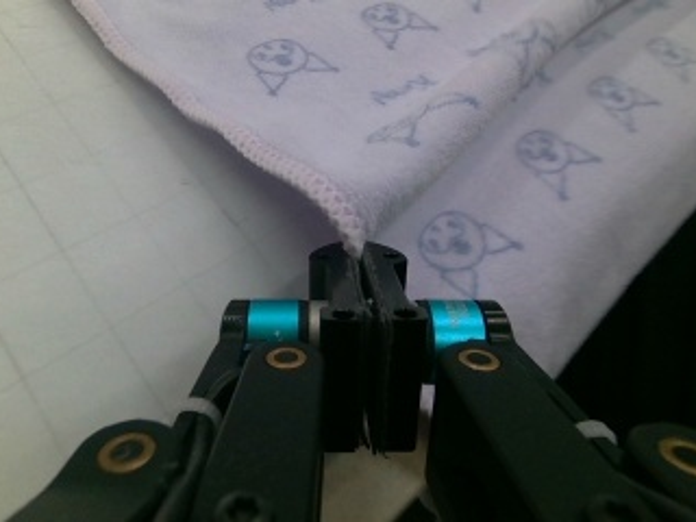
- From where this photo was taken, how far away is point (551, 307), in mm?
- About 124 mm.
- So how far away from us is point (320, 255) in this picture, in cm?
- About 9.8 cm.
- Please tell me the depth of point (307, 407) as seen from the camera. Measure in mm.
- About 61 mm.
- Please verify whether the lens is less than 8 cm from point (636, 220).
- Nope.
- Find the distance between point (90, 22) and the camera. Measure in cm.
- About 14.5 cm.
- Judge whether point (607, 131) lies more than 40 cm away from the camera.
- Nope.
